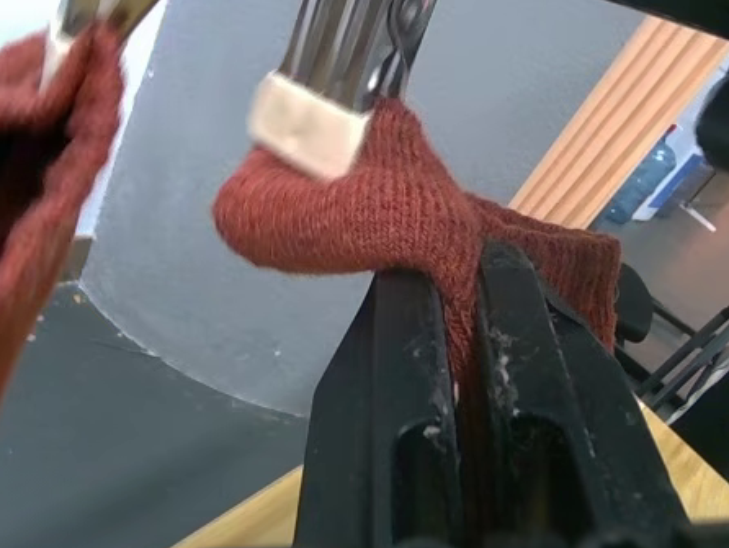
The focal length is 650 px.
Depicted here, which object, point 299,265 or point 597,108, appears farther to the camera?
point 597,108

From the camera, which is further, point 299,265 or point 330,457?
point 299,265

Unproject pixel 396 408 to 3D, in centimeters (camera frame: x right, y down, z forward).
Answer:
(0.3, 1.3, 6.5)

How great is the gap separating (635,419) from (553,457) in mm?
10

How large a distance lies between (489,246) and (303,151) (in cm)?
3.2

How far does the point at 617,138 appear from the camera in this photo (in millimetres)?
340

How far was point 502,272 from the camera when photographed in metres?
0.081

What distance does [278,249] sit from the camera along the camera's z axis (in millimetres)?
95

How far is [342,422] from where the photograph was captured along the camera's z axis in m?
0.069

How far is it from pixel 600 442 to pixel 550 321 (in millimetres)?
15

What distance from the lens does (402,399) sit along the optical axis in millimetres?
66

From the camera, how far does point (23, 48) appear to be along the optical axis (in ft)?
0.363

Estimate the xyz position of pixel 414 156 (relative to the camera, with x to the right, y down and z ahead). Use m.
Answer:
(0.008, -0.018, 0.096)

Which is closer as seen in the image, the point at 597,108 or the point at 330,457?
the point at 330,457

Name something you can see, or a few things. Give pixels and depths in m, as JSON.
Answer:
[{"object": "rust-red sock", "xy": [368, 197], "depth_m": 0.089}, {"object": "metal clip", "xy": [355, 15], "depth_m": 0.095}]

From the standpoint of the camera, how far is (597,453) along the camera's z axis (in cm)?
6.1

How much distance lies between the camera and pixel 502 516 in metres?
0.062
